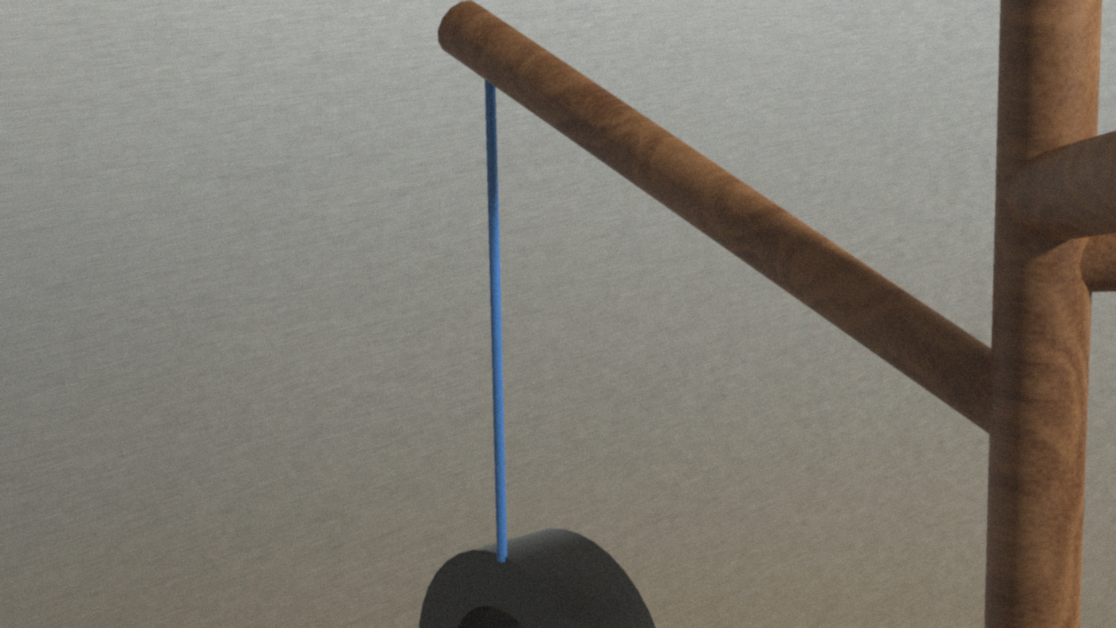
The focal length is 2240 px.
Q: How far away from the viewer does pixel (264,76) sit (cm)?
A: Roughly 74.3 cm
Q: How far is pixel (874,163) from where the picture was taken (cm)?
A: Roughly 104.7 cm
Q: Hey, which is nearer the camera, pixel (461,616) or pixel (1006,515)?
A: Pixel (1006,515)
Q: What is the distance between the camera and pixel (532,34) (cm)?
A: Roughly 84.5 cm
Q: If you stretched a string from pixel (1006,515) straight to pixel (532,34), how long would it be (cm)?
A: Roughly 54.8 cm
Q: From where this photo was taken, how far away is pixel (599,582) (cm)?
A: Roughly 42.0 cm
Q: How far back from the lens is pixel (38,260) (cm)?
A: Roughly 68.1 cm
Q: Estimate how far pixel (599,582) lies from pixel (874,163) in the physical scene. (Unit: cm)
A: Roughly 65.3 cm
